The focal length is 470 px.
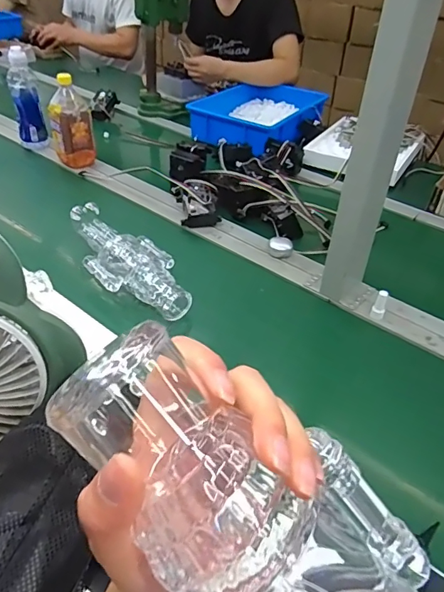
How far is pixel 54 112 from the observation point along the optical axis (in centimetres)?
106.8

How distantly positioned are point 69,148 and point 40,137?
0.178 metres

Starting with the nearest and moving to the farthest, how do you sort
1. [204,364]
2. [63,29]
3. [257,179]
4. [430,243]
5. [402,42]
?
[204,364]
[402,42]
[257,179]
[430,243]
[63,29]

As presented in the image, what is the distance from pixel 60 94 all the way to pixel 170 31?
522mm

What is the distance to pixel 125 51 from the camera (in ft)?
6.560

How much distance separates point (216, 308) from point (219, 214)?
0.695 ft

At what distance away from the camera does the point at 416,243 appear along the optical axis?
1441 millimetres

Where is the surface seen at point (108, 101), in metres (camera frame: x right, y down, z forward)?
(-0.352, -0.603, 1.448)

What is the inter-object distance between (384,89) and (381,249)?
98.7 centimetres

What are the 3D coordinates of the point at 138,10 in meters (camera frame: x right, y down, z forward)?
(-0.232, -0.794, 1.298)

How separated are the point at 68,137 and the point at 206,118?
15.04 inches

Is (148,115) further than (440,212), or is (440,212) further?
(148,115)

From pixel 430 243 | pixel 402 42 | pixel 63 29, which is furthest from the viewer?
pixel 63 29

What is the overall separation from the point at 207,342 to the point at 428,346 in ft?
1.682

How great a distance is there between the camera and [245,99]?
1.498m

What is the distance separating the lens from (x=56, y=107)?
1.069m

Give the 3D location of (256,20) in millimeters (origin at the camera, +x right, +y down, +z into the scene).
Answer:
(112, -903, 1526)

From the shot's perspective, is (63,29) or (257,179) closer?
(257,179)

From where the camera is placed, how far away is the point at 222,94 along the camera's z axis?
1471 mm

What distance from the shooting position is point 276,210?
92.5cm

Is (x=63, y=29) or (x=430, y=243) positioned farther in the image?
(x=63, y=29)

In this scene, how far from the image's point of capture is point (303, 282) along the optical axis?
32.55 inches

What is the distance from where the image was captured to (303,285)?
0.827 metres
